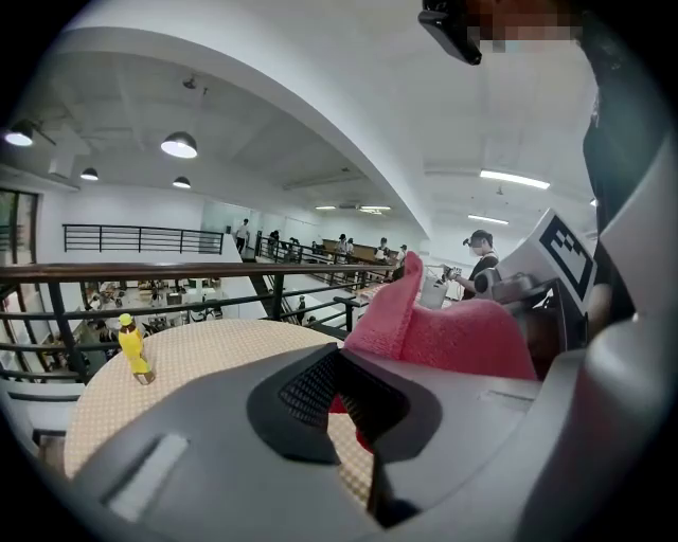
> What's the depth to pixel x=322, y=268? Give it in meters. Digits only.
1.536
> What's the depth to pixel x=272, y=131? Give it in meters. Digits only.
3.288
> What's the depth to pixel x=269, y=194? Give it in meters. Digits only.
6.777
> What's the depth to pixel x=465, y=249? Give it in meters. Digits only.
5.927
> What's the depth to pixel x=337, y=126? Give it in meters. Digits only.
1.163
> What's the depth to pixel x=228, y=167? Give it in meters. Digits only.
4.889
